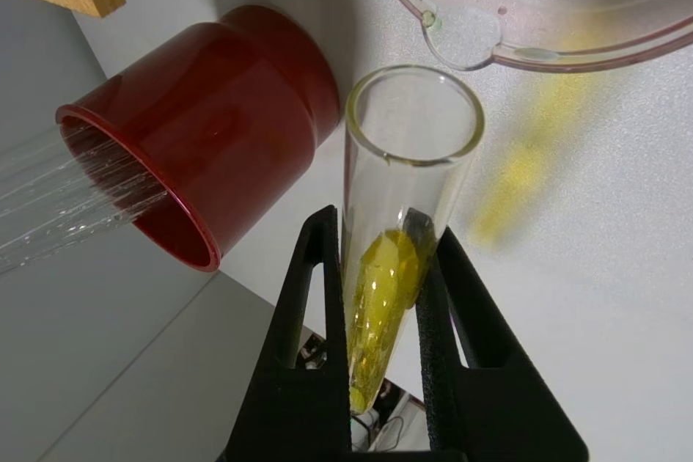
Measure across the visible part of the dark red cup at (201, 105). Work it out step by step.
Actual size ≈ 7.2 cm
Edge pixels: (155, 50), (278, 198)
Size in pixels = sqrt((278 - 155)^2 + (198 - 50)^2) = 192 px
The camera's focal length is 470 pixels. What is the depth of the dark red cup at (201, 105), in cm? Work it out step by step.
Depth = focal length * actual size / size in pixels = 470 * 7.2 / 192 = 17.6 cm
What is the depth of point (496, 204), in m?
0.200
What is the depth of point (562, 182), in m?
0.172
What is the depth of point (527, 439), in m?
0.068
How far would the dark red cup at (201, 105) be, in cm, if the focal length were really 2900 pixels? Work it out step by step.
Depth = focal length * actual size / size in pixels = 2900 * 7.2 / 192 = 108.8 cm
